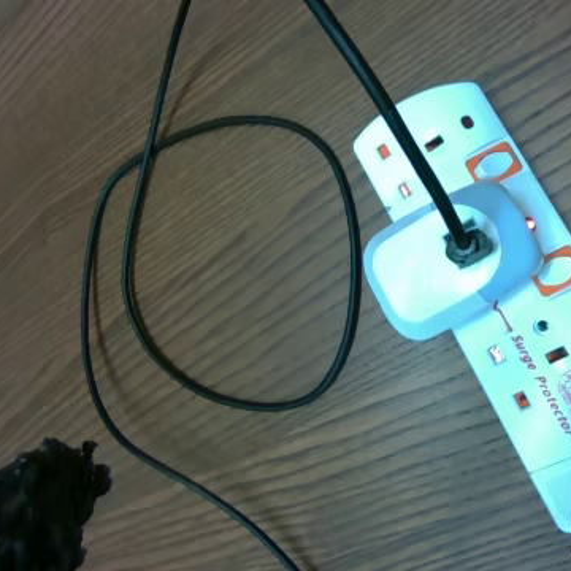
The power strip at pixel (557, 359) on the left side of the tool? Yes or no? no
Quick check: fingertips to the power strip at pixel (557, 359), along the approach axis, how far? approximately 11.4 cm
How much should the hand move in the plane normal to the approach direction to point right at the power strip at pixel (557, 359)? 9.0 cm right and 4.9 cm down
